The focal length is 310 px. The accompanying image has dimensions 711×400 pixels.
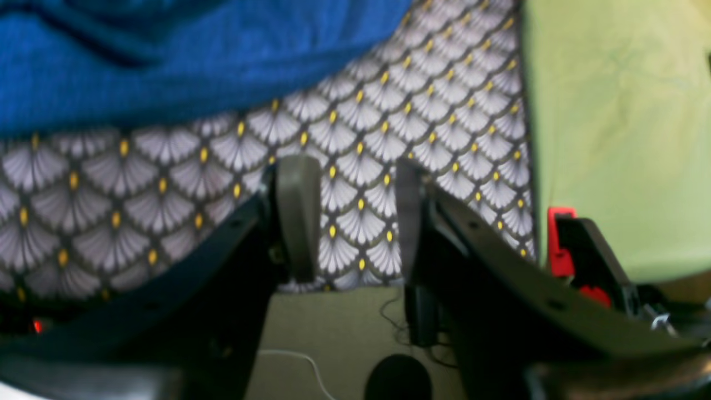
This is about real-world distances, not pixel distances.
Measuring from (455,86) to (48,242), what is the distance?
277 mm

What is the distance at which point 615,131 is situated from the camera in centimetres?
29.6

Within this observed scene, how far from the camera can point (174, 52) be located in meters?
0.179

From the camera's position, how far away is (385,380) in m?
0.948

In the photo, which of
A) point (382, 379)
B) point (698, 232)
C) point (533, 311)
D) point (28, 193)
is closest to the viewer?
point (533, 311)

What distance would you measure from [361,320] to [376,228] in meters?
0.875

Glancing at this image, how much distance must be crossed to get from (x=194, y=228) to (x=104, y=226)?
42 millimetres

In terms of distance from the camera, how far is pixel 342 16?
0.221m

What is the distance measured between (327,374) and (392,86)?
3.107 ft

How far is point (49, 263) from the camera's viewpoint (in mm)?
144

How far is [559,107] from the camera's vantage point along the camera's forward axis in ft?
0.883

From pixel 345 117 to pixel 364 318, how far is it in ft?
2.966

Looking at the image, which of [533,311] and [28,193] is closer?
[533,311]

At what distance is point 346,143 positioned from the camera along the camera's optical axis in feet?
0.687

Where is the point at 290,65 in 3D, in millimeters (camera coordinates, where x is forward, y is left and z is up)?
(201, 43, 89)

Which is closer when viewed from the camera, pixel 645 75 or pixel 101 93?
pixel 101 93

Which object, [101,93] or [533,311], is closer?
[533,311]

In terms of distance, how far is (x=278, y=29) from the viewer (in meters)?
0.203

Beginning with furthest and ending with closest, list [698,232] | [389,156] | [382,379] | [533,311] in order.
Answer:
[382,379] > [698,232] > [389,156] > [533,311]

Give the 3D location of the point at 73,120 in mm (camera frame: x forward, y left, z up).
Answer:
(151, 142, 40)

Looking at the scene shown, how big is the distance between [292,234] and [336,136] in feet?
0.426

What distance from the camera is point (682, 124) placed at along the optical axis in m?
0.336

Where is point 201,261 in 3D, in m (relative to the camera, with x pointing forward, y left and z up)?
(0.070, 0.035, -0.014)
